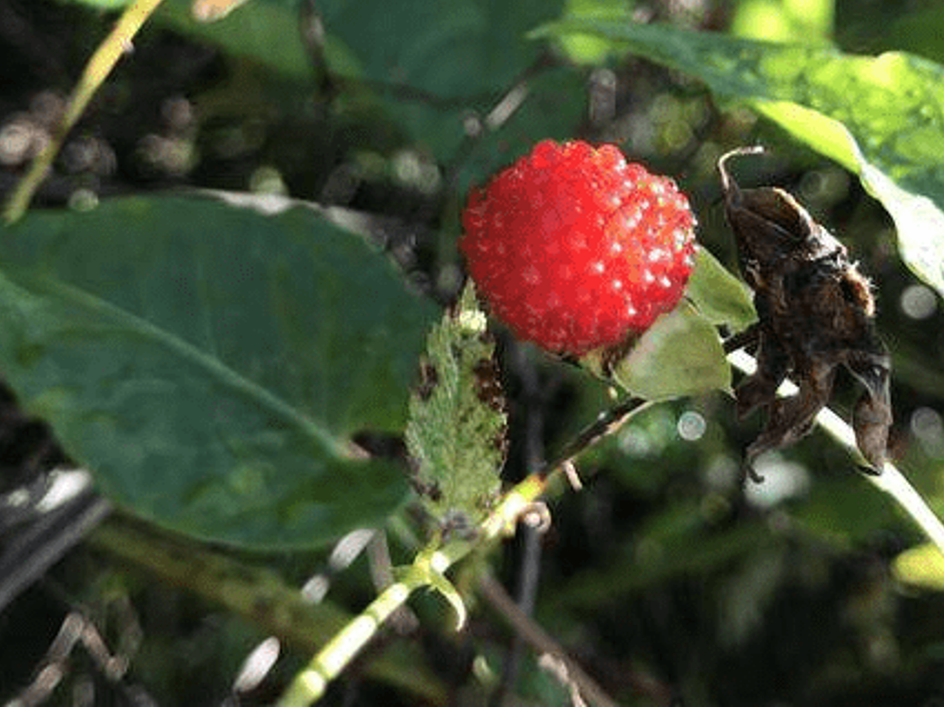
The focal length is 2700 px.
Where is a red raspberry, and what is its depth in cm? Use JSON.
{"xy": [578, 245], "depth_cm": 19.1}
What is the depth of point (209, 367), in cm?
24.3
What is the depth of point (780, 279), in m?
0.188
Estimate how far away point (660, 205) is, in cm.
19.6
